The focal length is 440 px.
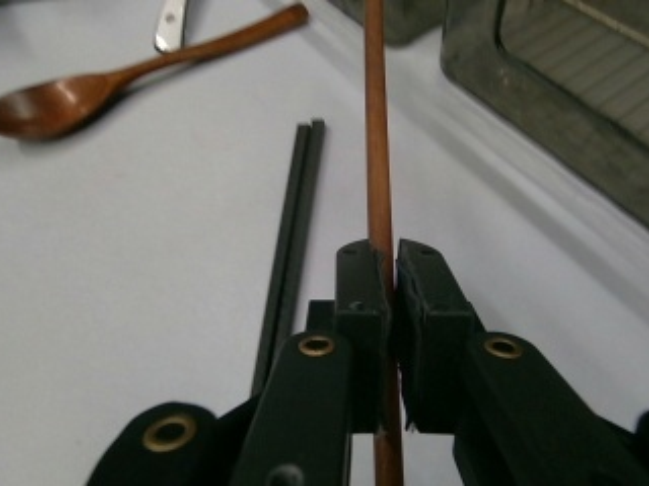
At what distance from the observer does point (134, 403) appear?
15.9cm

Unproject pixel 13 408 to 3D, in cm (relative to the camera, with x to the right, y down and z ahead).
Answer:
(-11.5, 6.1, 16.6)

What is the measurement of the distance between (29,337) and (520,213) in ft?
0.669

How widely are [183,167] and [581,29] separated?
0.688ft

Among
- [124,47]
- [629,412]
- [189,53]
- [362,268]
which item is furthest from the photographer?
[124,47]

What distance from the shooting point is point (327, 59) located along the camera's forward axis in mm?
239

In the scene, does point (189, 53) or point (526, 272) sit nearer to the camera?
point (526, 272)

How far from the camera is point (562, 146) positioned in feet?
0.576

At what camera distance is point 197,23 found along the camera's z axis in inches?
10.87

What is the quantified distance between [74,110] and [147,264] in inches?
4.18

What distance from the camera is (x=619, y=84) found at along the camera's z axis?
195 mm

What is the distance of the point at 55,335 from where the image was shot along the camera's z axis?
0.179 metres

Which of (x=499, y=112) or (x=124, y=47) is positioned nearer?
(x=499, y=112)

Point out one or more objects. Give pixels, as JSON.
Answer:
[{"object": "stick", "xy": [378, 132]}]

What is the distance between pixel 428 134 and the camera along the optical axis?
0.661 ft

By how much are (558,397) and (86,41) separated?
12.96 inches

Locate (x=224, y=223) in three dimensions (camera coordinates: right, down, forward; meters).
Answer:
(-0.043, -0.008, 0.194)

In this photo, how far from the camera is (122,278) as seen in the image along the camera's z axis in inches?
7.40
